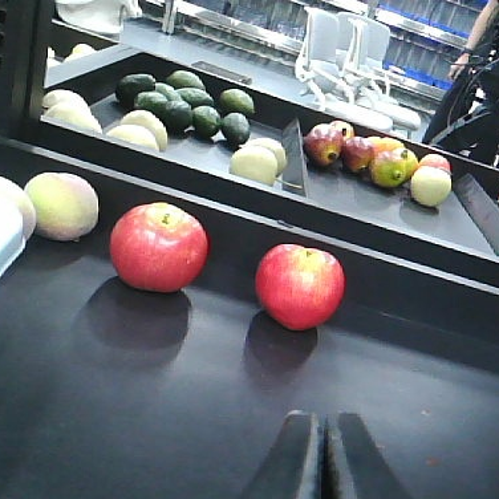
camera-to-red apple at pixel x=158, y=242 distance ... 66.1 centimeters
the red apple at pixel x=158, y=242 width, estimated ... 9.8 centimeters
